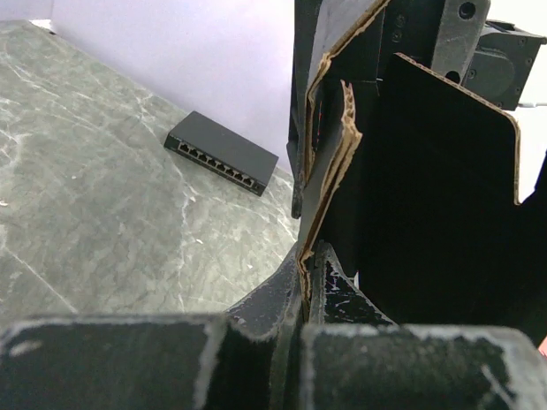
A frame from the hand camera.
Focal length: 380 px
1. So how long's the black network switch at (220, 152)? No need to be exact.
0.16 metres
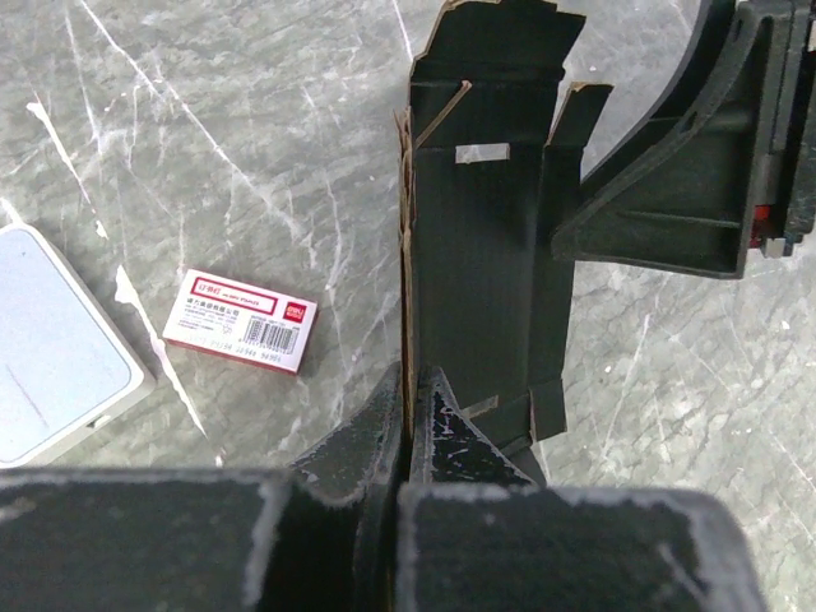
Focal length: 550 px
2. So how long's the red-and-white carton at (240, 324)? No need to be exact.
0.07 metres
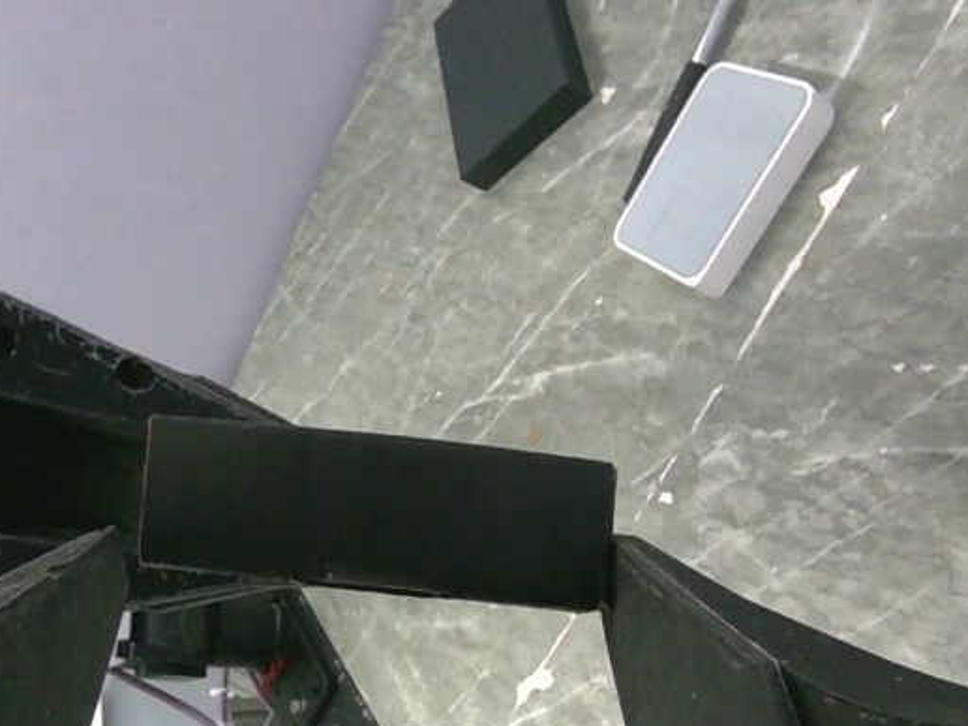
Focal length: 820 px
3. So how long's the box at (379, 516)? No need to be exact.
0.08 metres
